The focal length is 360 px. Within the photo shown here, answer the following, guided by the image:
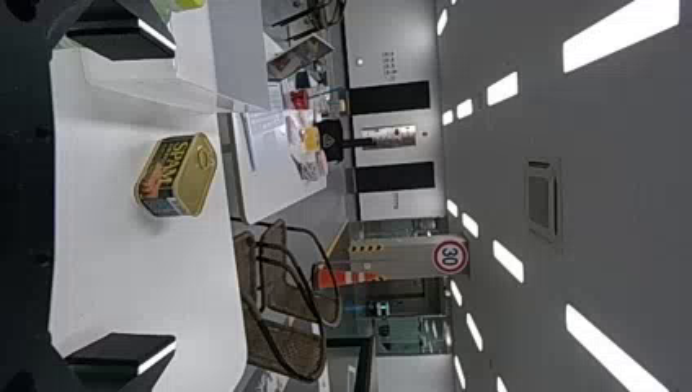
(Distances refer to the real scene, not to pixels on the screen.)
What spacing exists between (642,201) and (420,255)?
421.5 cm

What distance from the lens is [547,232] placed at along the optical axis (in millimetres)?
3680

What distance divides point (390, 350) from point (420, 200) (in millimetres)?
3789

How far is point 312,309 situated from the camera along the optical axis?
64.86 inches

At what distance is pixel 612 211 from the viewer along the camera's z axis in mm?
2610

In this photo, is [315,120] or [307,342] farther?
[315,120]

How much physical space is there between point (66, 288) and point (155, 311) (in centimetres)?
11.7

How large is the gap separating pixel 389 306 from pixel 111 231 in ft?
29.504

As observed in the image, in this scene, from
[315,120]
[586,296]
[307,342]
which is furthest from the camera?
[586,296]

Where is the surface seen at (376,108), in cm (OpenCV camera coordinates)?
(59.9, -202.4, 835.2)

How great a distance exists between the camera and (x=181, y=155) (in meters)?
0.392

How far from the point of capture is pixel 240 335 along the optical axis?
0.594 metres

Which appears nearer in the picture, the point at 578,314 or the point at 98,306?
the point at 98,306

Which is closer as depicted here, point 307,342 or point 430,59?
point 307,342

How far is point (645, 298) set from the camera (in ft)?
7.674

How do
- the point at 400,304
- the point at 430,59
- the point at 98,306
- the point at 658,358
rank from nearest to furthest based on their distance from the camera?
the point at 98,306 → the point at 658,358 → the point at 430,59 → the point at 400,304

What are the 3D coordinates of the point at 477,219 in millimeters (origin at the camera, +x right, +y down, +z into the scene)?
(2295, 456, 6416)

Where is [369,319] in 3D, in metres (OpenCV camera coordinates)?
(0.470, 3.102, 8.796)

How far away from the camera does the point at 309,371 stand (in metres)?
1.358

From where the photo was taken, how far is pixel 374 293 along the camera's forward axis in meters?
8.832

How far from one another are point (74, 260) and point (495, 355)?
22.105 ft

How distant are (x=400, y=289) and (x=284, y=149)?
26.540ft

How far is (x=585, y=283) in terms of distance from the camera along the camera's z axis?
304.8 cm
